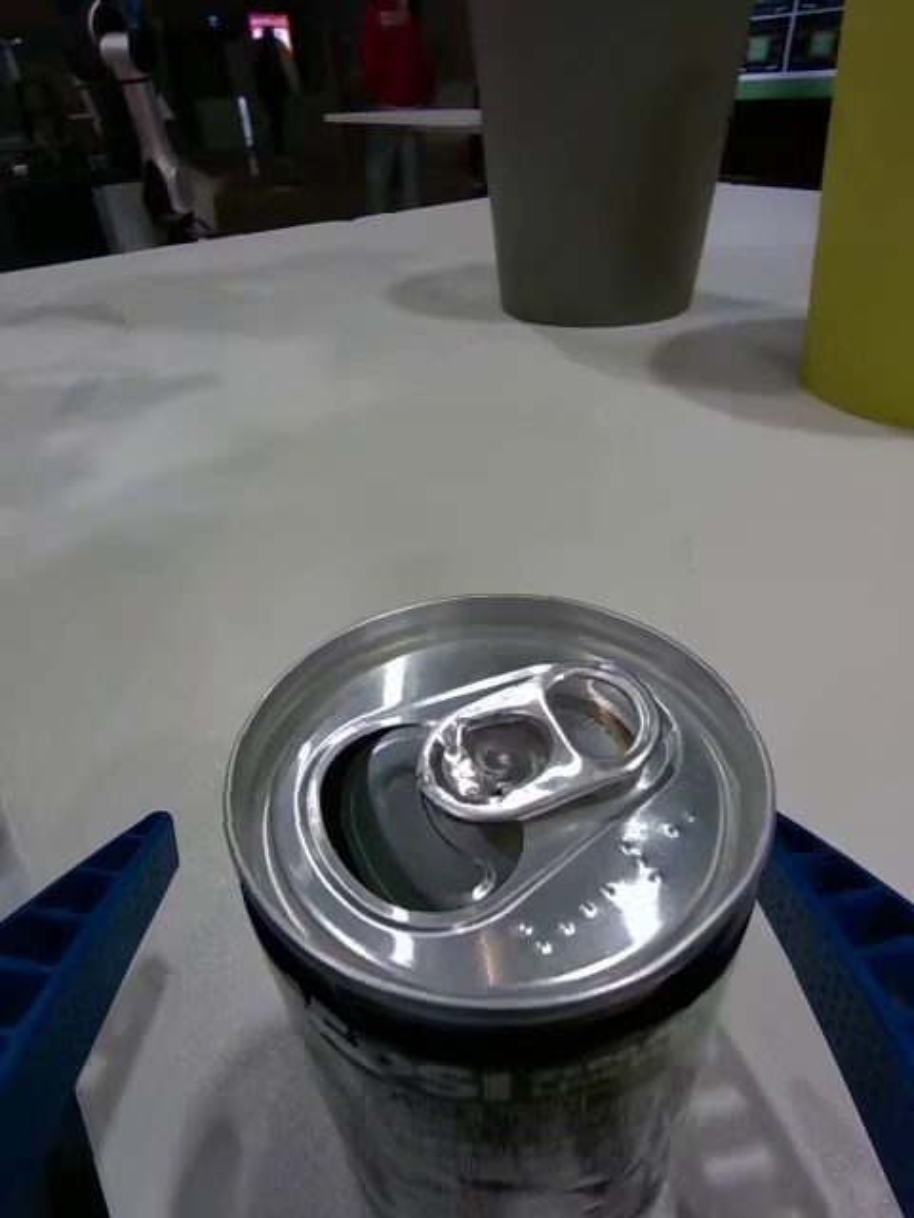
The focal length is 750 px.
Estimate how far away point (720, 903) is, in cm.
6.0
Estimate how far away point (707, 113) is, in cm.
48.4
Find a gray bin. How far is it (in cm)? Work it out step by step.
Pixel: (606, 155)
Edges: (486, 163), (720, 163)
Apparent size = 720 - 486 = 234 px
Real size ~ 16.6 cm
Distance = focal length * real size / apparent size = 750 * 16.6 / 234 = 53.2 cm
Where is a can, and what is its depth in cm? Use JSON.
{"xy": [499, 864], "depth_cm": 6.6}
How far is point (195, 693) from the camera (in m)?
0.238
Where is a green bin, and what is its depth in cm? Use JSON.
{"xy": [865, 210], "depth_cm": 35.8}
